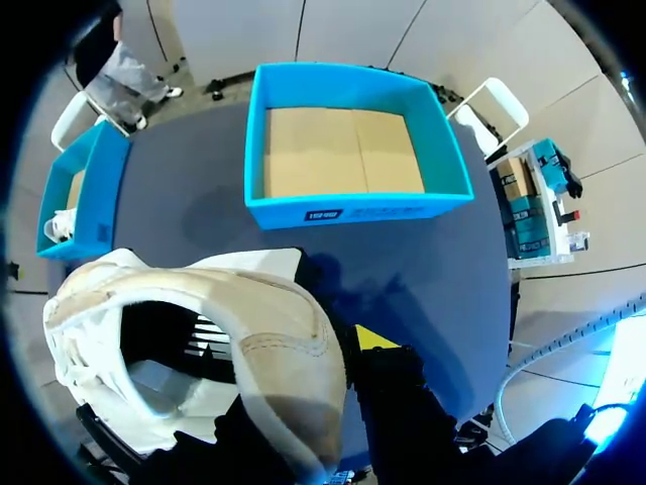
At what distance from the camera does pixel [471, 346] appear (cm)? 44.2 cm
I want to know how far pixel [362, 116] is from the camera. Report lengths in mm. 446 mm
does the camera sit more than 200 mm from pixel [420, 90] yes
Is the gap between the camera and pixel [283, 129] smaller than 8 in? no
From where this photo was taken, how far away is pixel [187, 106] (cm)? 110.3 cm
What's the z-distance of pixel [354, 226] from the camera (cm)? 41.1 cm
